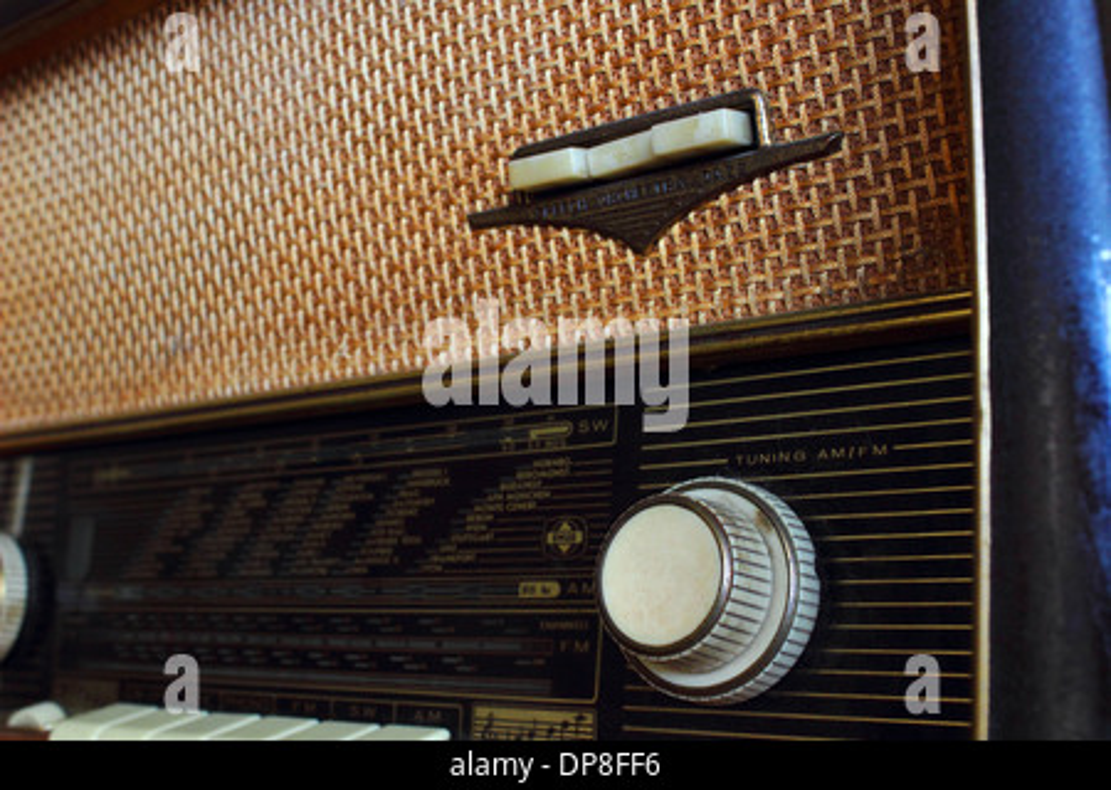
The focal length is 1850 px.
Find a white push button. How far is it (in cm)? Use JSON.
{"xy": [206, 727], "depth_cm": 43.6}
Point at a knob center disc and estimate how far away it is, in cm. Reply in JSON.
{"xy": [662, 576], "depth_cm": 36.3}
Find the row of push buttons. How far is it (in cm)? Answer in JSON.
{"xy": [223, 729], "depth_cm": 43.1}
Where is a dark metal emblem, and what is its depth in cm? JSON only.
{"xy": [650, 176], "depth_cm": 39.8}
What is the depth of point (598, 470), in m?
0.406
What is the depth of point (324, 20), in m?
0.460
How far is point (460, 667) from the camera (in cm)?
41.5
